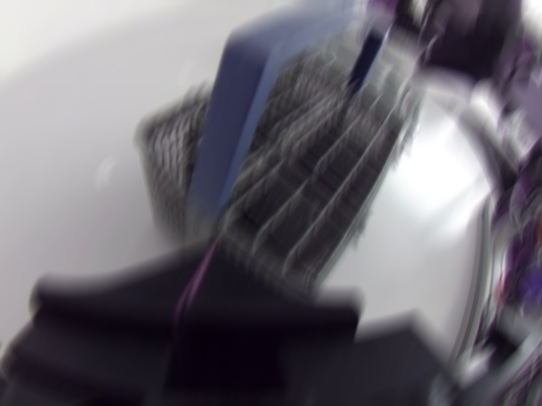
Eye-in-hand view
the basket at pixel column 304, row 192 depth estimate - 6.3 in
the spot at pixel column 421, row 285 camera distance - 11.6 in
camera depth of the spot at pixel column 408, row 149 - 17.5 in
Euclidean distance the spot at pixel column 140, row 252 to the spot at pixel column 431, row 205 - 17.2 in
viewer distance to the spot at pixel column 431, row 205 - 15.0 in
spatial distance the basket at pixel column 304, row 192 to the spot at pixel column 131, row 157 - 8.6 in
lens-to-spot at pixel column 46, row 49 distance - 11.9 in
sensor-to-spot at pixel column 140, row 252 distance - 8.6 in
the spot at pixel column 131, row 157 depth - 10.5 in
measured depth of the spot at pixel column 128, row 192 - 9.6 in
